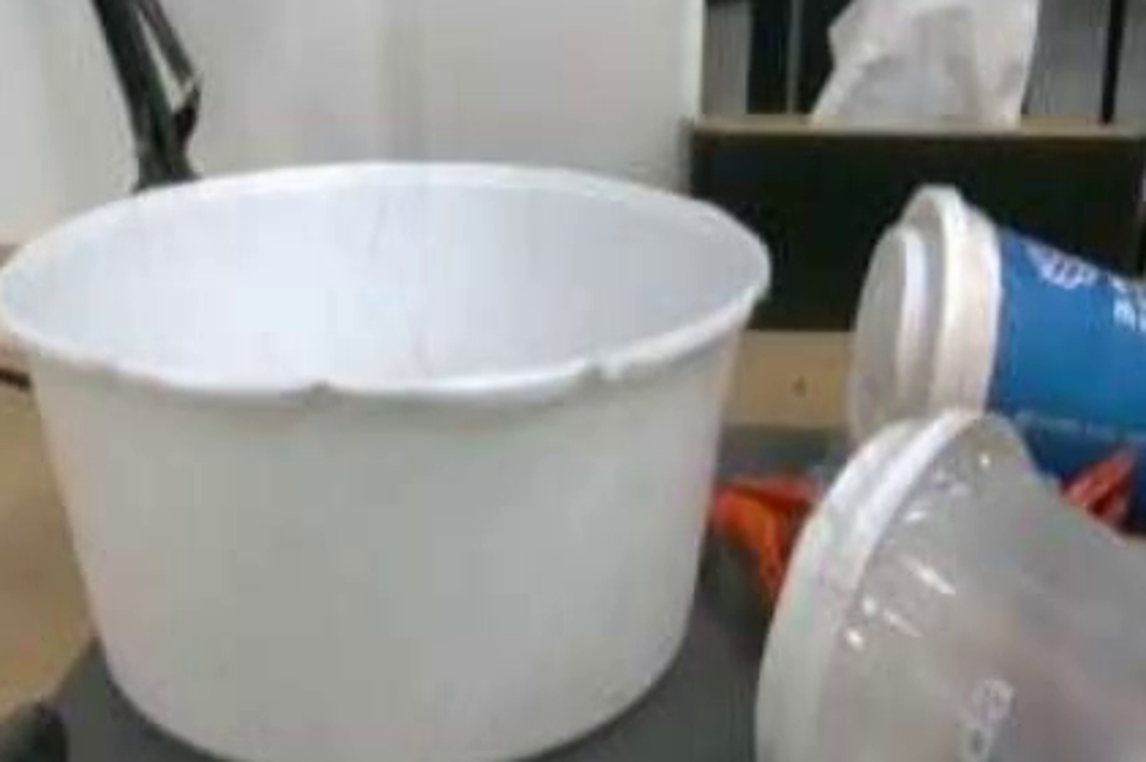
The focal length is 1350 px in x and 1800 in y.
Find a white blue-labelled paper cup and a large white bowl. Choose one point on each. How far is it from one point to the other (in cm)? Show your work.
White blue-labelled paper cup: at (984, 317), depth ≈ 44.8 cm
Large white bowl: at (385, 417), depth ≈ 30.3 cm
Gap across the image ≈ 19.1 cm
Depth gap = 44.8 − 30.3 = 14.5 cm
Distance = √(gap across the image² + depth gap²) = √(19.1² + 14.5²) = 24.0 cm
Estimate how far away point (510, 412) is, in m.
0.309
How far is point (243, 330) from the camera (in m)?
0.487
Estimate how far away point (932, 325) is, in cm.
44.8
